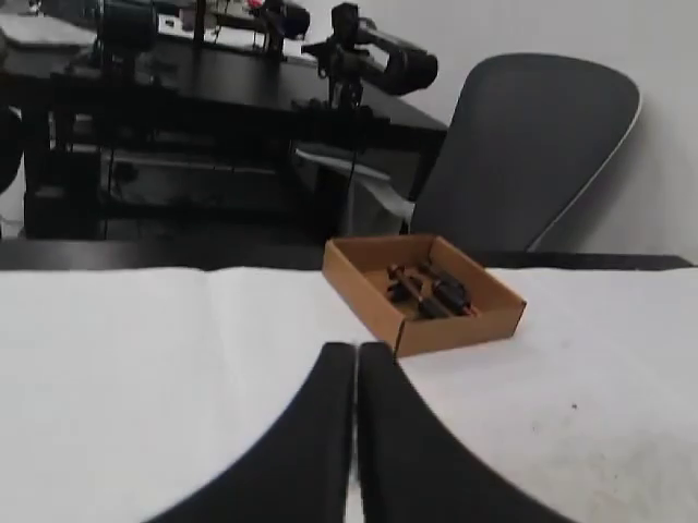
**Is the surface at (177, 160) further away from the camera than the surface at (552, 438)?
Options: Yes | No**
Yes

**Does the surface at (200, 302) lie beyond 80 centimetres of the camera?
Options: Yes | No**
No

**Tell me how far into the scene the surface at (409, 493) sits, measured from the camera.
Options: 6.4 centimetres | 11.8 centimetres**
6.4 centimetres

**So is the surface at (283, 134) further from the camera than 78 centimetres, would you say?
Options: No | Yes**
Yes

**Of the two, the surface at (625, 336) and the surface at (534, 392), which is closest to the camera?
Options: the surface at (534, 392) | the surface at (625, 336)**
the surface at (534, 392)

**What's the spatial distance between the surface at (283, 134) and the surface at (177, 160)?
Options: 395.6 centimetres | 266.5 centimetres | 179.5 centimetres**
179.5 centimetres

